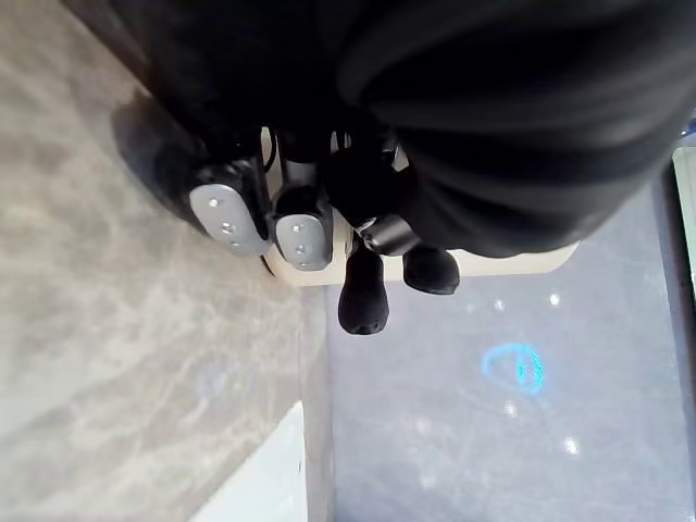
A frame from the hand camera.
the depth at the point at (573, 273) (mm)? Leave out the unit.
284

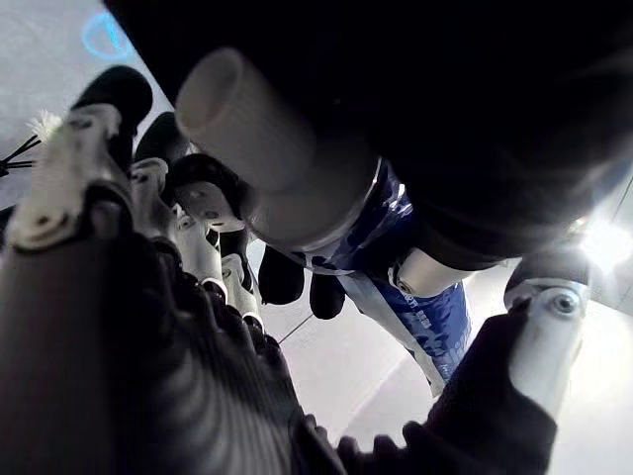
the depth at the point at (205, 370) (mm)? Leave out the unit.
63

